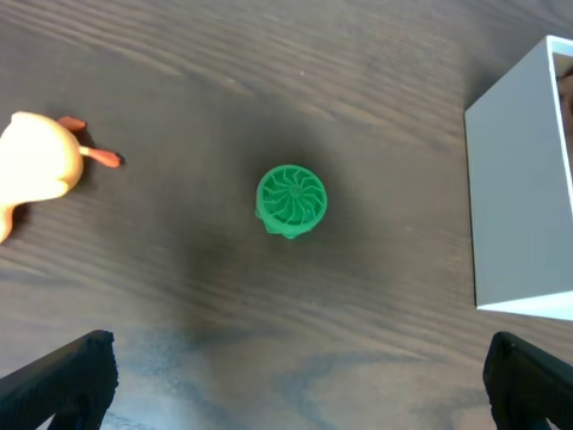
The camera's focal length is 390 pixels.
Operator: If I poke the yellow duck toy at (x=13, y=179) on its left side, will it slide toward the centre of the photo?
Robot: yes
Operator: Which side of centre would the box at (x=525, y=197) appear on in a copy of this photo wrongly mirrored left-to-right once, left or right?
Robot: left
